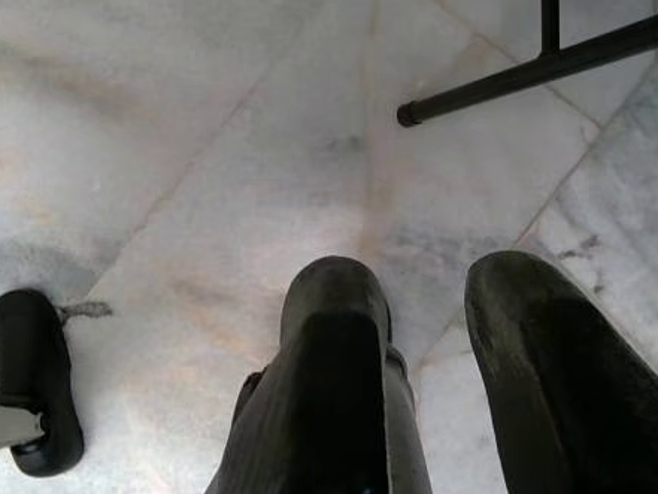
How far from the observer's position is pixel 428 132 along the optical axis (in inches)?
25.11

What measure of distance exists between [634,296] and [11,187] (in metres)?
0.679

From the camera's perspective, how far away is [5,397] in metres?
0.557

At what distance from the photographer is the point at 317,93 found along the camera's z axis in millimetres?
639

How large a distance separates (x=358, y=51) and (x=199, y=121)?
186 millimetres

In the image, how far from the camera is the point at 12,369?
60.2 centimetres

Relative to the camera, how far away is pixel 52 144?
0.642 m

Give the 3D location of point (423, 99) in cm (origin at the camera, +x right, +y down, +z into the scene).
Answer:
(10.0, -15.8, 63.6)

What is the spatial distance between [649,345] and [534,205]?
0.195 m

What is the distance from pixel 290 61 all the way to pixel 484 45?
0.209 meters

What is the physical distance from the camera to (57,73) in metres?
0.642

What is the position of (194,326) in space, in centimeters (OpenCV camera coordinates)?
(-14.2, 8.4, 63.8)

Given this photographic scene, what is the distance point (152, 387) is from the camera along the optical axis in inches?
25.10

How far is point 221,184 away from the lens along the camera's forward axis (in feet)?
2.098

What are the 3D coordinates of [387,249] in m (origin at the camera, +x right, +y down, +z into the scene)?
(0.062, 0.003, 0.638)

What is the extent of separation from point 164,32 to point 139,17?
0.032 m

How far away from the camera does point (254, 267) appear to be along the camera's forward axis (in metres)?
0.638

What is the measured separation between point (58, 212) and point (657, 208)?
2.104 feet
